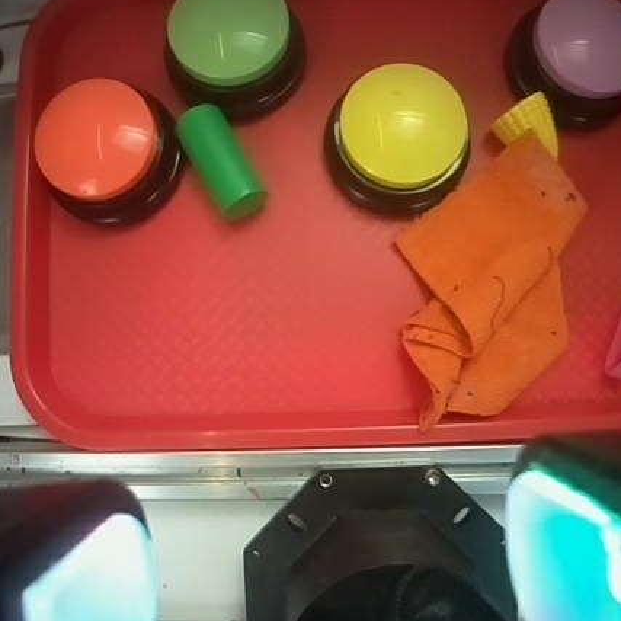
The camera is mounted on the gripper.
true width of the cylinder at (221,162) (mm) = 29
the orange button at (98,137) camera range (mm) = 258
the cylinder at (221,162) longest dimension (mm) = 66
